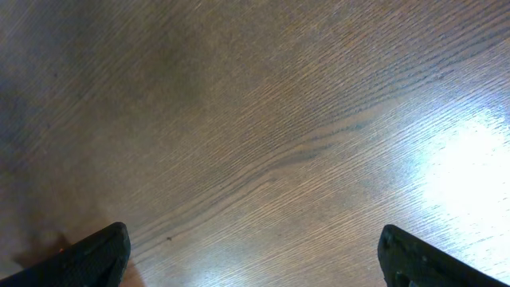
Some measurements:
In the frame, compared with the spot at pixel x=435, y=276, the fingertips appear higher.
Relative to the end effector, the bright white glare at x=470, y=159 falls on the right.
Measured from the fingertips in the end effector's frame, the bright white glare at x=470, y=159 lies 0.187 m to the right, 0.034 m down and 0.124 m forward.
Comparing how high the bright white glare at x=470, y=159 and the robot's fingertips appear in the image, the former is higher.
